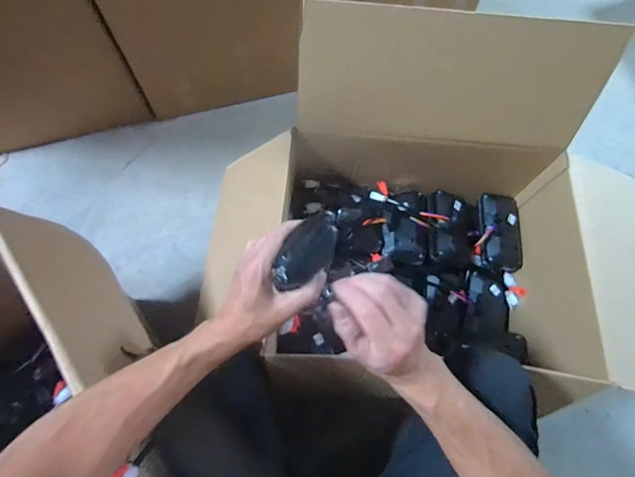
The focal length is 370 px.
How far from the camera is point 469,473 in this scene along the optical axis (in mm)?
387

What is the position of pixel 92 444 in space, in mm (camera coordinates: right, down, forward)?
(-208, 190, 343)

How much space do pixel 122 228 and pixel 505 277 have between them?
1030 mm

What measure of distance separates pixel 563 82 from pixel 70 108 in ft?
6.075

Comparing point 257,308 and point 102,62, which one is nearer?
point 257,308

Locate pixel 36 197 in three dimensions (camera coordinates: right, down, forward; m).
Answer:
(-0.829, -0.121, 1.098)

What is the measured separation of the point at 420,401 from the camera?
0.389m

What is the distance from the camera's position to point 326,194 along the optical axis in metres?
0.813

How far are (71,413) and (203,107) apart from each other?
97.9 cm

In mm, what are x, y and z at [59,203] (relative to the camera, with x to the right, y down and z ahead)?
(-764, -105, 1099)

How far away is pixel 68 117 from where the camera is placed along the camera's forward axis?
166.4 centimetres

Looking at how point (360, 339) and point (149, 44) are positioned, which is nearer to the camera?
point (360, 339)

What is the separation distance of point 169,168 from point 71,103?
0.901 meters

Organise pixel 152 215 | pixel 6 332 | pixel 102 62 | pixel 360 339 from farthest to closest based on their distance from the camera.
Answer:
1. pixel 102 62
2. pixel 152 215
3. pixel 6 332
4. pixel 360 339

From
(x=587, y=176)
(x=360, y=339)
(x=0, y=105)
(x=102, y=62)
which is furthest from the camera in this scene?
(x=102, y=62)

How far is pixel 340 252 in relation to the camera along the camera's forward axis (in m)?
0.783

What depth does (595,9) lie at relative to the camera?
1.468 metres

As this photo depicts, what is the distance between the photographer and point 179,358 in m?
0.383

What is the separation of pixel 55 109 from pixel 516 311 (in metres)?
1.893

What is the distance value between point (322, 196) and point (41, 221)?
499mm

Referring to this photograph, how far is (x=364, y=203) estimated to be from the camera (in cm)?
81.6

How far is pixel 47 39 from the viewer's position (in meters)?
1.408

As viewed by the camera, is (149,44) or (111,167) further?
(111,167)
